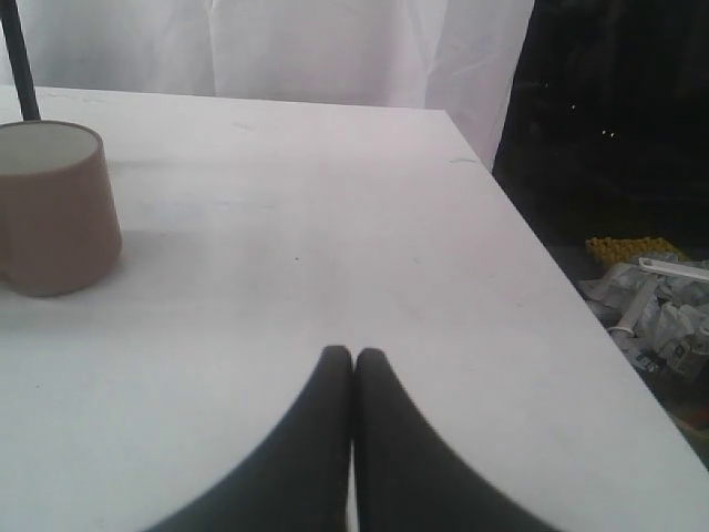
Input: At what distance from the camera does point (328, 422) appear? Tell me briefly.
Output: 3.3 inches from the camera.
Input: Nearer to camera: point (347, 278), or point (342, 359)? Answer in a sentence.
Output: Point (342, 359) is closer to the camera.
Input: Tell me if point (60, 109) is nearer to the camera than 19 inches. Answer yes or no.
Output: no
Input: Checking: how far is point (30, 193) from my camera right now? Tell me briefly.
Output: 12.6 inches or so.
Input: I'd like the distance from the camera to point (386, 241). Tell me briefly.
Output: Depth: 18.1 inches.
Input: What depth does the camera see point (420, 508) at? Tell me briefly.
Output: 2.5 inches.
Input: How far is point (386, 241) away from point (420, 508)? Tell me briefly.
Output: About 15.7 inches.
